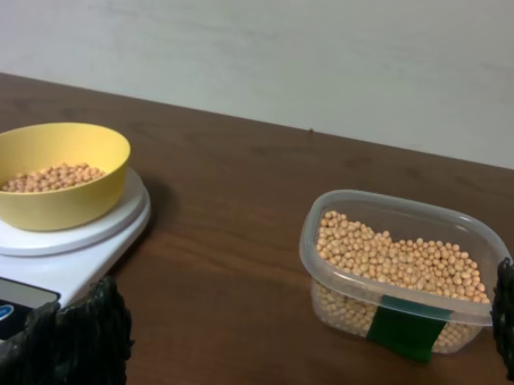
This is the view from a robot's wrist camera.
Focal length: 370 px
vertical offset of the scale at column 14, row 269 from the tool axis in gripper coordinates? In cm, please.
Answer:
10.4cm down
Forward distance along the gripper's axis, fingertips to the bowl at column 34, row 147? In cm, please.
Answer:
24.5cm
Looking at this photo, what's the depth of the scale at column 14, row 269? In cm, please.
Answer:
27.3cm
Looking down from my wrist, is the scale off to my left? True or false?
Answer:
true
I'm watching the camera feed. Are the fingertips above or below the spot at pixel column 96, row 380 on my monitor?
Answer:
above
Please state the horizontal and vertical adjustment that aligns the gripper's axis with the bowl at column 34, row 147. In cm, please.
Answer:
24.6cm left; 4.2cm down
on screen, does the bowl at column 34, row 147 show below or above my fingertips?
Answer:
above
